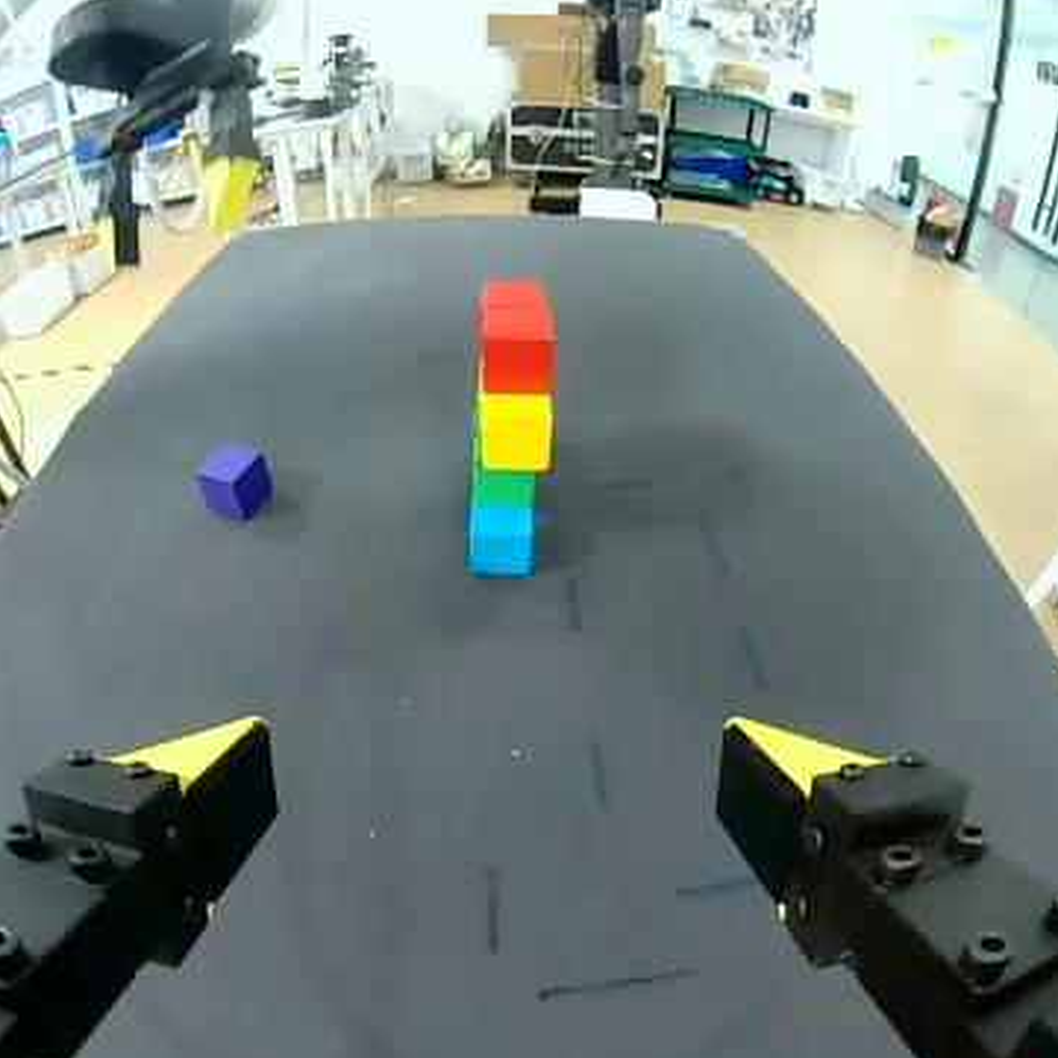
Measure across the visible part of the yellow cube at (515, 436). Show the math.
True span ≈ 3.2 cm
Edge pixels: (515, 395), (515, 468)
Apparent span = 468 - 395 = 73 px
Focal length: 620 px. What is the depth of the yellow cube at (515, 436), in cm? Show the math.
Distance = focal length · true span / apparent span = 620 · 3.2 / 73 = 27.2 cm
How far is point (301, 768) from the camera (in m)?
0.23
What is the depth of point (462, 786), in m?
0.23
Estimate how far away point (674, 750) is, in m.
0.24
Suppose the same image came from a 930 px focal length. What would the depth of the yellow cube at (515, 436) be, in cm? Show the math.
Distance = focal length · true span / apparent span = 930 · 3.2 / 73 = 40.8 cm
